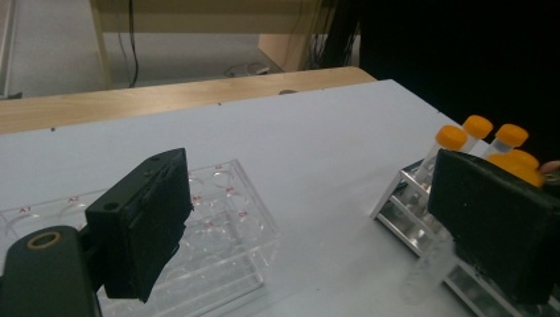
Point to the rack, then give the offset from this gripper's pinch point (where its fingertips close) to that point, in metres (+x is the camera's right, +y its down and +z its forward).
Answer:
(403, 211), offset (0.110, 0.050, 0.166)

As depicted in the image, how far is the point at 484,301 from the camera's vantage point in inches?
9.37

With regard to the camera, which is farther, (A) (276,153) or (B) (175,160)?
(A) (276,153)

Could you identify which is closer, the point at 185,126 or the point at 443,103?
the point at 185,126

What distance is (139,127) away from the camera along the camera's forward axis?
1.145 ft

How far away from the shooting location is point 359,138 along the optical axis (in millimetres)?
427

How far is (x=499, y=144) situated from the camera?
265 millimetres

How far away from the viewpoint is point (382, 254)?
28.3 cm

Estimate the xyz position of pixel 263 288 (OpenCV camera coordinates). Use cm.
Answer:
(-1.3, 10.7, 23.5)

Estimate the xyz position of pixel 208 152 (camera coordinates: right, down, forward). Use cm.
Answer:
(-8.5, -0.7, 34.1)

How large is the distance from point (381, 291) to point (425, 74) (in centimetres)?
115.8

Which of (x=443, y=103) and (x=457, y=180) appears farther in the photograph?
(x=443, y=103)

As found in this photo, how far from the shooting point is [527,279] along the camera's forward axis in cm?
6.6

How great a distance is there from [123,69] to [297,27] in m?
1.061

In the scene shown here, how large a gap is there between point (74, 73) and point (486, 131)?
79.25 inches

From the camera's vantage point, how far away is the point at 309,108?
0.460 m

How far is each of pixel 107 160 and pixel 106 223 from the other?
0.281 meters

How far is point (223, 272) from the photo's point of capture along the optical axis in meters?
0.217
